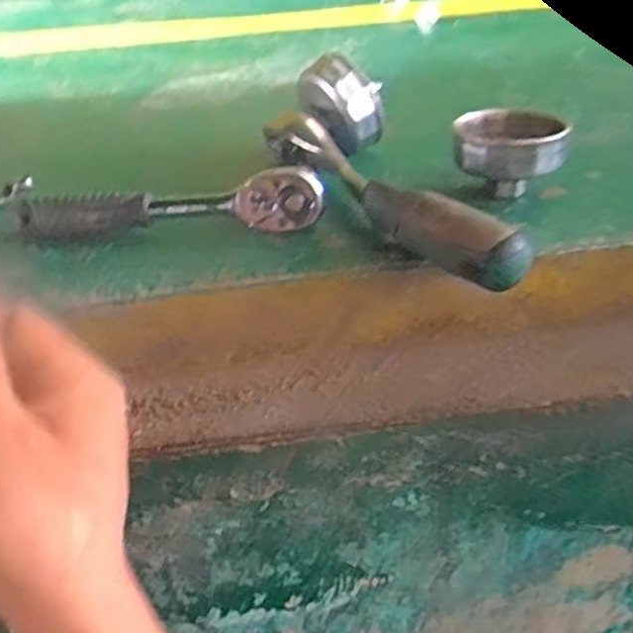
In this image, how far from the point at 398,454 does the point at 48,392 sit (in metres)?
0.188

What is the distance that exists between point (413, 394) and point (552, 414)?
7.4cm

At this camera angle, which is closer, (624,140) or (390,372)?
(390,372)

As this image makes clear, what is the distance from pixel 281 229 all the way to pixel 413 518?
0.607 feet

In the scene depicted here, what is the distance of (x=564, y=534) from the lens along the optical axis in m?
0.415

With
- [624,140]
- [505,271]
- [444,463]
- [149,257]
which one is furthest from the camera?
[624,140]

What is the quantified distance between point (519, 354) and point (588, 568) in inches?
6.03

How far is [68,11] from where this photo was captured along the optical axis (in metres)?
1.188

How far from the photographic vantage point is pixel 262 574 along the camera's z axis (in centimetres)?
40.8

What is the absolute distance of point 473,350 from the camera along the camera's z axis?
0.400 meters

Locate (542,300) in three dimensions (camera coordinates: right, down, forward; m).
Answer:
(0.131, -0.009, 0.403)

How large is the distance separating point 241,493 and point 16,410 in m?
0.158

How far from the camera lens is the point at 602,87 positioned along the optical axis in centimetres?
63.9

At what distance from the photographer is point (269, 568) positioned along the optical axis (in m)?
0.405

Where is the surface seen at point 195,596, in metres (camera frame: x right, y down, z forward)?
(-0.073, 0.168, 0.414)

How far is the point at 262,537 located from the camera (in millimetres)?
390

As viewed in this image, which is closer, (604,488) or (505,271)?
(505,271)

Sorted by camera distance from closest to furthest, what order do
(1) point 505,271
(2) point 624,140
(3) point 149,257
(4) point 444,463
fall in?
(1) point 505,271, (4) point 444,463, (3) point 149,257, (2) point 624,140

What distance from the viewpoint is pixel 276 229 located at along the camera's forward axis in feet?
1.359

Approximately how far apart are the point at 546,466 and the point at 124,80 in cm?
61.7

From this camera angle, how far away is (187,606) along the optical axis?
41.7 cm

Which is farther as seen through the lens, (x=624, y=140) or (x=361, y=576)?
(x=624, y=140)

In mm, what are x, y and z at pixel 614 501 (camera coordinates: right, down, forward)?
(175, 109, 402)
